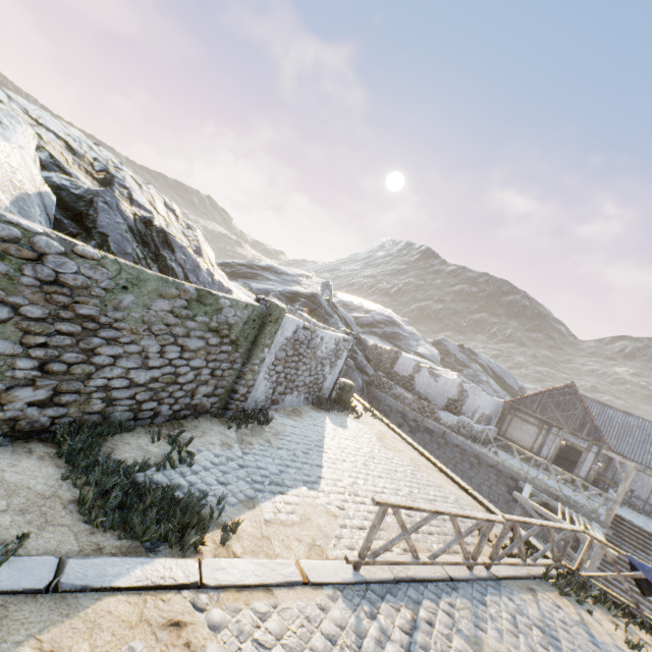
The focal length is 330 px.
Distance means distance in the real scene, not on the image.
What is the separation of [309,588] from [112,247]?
7781 millimetres

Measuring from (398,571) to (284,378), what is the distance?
600 centimetres

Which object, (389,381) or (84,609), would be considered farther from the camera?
(389,381)

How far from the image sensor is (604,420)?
2489cm

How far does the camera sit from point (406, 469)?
10484 mm

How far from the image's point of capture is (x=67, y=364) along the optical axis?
4898 mm

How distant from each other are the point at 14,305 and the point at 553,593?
1110 centimetres

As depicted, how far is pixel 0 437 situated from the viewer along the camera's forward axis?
4.54 meters

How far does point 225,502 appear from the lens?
17.6 feet

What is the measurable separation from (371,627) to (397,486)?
483 centimetres

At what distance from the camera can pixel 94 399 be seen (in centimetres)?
544

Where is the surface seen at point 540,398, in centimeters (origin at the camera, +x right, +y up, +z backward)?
(1470, -499, -2234)

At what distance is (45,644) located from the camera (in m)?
2.74

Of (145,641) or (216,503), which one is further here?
(216,503)

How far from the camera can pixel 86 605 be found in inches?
123

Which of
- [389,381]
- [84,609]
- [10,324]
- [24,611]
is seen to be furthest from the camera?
[389,381]

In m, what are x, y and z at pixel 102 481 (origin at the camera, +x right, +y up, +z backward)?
(-3.06, -2.13, -4.46)

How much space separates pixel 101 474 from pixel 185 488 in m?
1.25

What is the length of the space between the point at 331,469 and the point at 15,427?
614 cm

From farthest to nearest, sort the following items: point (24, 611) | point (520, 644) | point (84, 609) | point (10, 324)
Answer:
point (520, 644)
point (10, 324)
point (84, 609)
point (24, 611)

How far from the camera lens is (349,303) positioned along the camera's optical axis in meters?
37.2

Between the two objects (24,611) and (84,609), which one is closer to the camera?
(24,611)

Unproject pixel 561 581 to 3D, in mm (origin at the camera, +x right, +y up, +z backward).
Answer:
(5282, -5715, -7301)
